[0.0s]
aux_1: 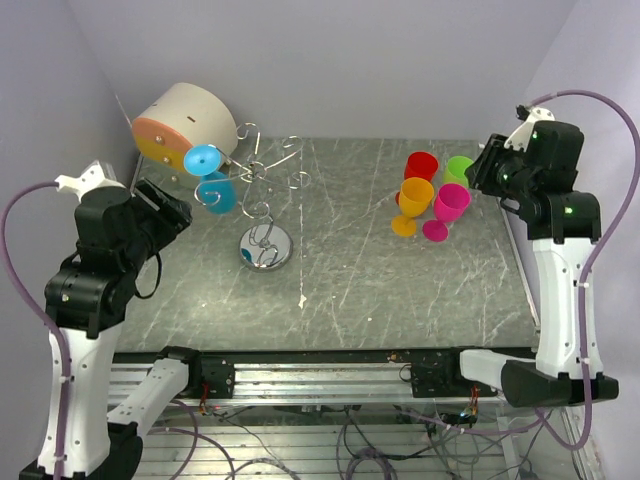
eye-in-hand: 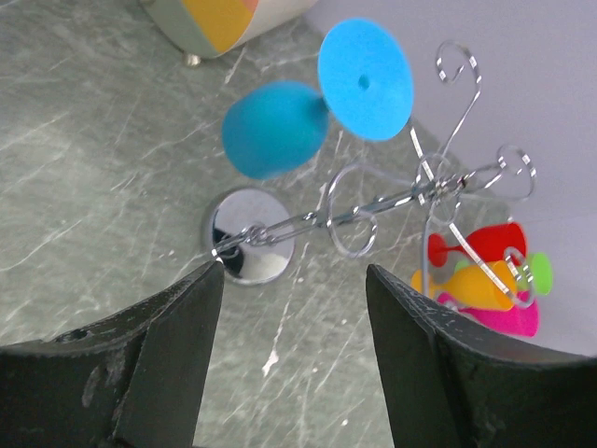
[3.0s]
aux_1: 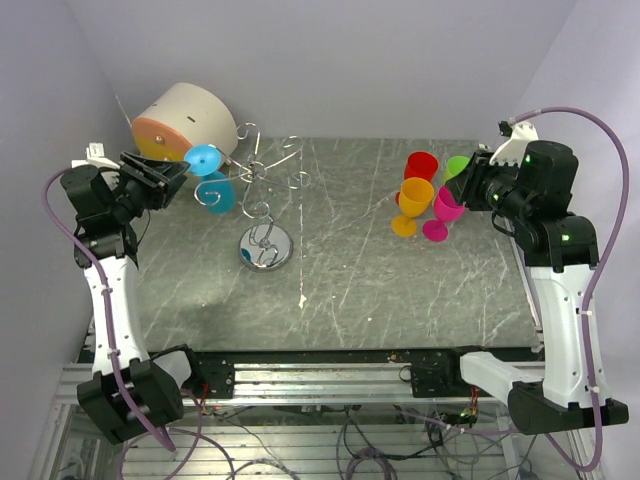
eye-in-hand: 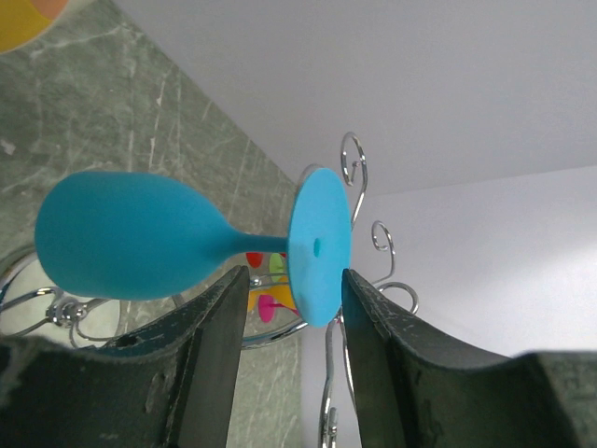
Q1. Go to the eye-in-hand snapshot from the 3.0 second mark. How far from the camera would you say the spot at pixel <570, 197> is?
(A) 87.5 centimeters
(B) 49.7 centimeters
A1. A

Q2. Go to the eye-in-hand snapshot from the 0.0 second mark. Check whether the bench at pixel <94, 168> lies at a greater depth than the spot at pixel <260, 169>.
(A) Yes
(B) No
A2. A

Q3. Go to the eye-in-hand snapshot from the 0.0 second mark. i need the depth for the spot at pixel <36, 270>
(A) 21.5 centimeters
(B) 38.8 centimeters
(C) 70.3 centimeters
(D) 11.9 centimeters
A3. B

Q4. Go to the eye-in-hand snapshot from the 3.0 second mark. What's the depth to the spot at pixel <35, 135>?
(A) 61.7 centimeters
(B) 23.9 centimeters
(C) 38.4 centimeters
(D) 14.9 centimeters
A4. C

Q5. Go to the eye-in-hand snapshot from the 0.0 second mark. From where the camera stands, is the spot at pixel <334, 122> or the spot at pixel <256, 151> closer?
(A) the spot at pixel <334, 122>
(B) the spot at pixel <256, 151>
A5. B

